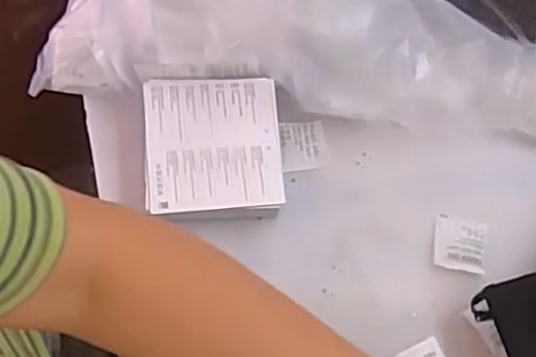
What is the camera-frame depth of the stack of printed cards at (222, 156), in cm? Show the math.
Opposite edges: (144, 148), (281, 149)
Real size across the line of sight ≈ 9.8 cm
Size in pixels = √((281 - 144)² + (149 - 148)²) = 137 px
Focal length ≈ 670 px
Depth = focal length × real size / size in pixels = 670 × 9.8 / 137 = 47.9 cm
